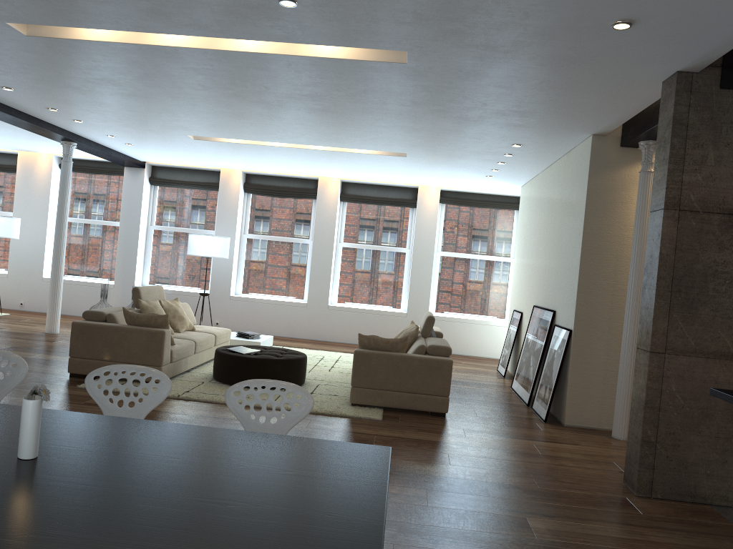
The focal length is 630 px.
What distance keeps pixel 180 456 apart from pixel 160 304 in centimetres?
614

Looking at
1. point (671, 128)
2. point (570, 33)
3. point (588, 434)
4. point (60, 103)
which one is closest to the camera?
point (570, 33)

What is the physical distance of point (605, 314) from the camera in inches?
255

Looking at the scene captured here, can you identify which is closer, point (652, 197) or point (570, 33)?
point (570, 33)

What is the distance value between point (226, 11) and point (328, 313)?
26.1ft

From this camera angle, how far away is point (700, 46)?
3.95 meters

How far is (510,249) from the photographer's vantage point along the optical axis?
1183 centimetres

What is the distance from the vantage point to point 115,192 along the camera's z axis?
12.3 meters

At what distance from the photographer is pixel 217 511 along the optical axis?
172cm

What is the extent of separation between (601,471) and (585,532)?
1.40 m

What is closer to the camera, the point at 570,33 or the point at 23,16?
the point at 570,33

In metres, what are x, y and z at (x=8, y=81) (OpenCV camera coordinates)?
(-3.69, -1.99, 6.55)

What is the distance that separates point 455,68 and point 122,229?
29.1 feet

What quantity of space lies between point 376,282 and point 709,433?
790cm

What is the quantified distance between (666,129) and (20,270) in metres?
11.5

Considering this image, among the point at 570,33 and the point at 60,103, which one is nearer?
the point at 570,33

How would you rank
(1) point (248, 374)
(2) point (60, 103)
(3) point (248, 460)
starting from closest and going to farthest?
(3) point (248, 460), (1) point (248, 374), (2) point (60, 103)

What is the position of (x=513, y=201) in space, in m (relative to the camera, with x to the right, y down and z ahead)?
(2.72, -1.36, 11.74)

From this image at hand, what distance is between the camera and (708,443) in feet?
14.5

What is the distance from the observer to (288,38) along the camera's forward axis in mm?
4498

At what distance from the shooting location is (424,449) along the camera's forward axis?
5158mm

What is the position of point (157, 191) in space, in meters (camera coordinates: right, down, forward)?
(-4.03, -1.60, 12.25)

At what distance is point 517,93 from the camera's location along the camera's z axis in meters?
5.30
